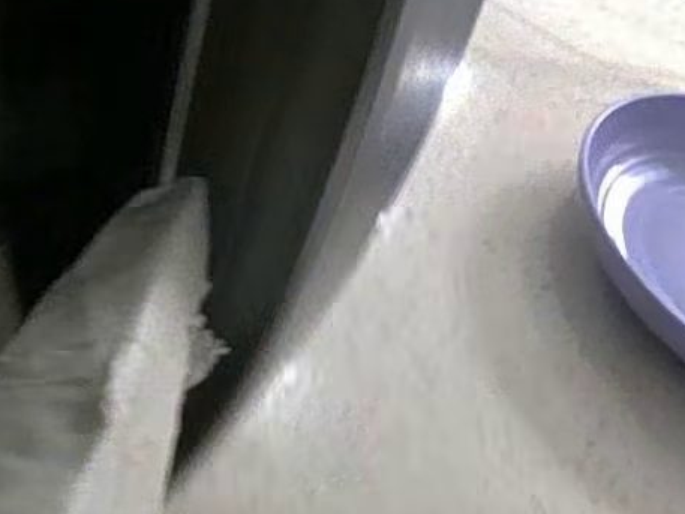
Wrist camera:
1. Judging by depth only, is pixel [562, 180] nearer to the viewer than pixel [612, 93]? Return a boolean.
True
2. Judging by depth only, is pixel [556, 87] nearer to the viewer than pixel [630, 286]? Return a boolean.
False
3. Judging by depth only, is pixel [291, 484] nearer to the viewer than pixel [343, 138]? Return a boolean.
False
